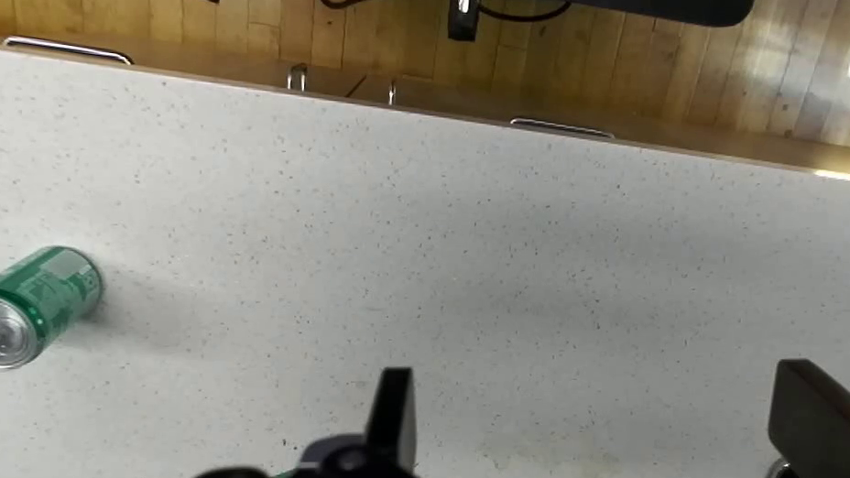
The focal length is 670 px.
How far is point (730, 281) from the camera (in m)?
0.566
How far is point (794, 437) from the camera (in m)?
0.150
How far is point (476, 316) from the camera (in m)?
0.562
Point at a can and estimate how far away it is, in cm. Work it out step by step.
Pixel: (27, 305)
Edges: (3, 271), (48, 347)
Size in pixels = √((48 - 3)² + (347 - 271)²) = 88 px
Real size ≈ 6.1 cm
Depth = focal length × real size / size in pixels = 670 × 6.1 / 88 = 46.4 cm
